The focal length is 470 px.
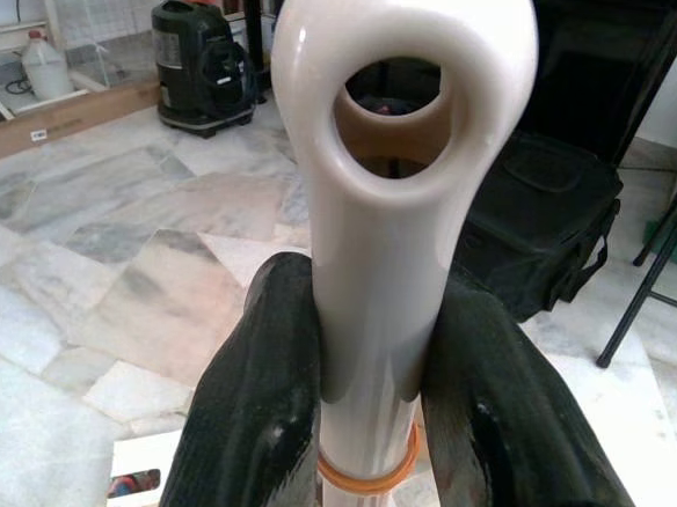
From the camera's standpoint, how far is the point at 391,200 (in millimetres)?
58

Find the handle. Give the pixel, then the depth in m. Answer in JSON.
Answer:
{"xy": [379, 249], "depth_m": 0.062}

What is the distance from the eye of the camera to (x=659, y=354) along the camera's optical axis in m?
1.047

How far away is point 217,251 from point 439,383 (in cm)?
116.7

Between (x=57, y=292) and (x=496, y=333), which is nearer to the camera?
(x=496, y=333)

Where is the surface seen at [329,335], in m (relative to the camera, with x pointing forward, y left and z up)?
(0.077, 0.001, -0.013)

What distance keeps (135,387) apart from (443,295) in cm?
95.2

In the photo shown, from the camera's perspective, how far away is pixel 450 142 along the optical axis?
0.210 ft

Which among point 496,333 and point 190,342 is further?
point 190,342

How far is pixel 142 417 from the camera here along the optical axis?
0.857m

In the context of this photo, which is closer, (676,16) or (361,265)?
(361,265)

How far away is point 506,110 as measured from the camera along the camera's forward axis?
0.060m

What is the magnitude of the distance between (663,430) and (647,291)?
269 mm

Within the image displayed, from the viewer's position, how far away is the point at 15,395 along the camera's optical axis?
2.871 feet

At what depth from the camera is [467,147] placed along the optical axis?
62 millimetres

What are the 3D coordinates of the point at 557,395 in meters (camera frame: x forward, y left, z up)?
(0.059, -0.028, -0.018)

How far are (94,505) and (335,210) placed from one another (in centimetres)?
88.9

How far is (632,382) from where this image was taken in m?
0.985
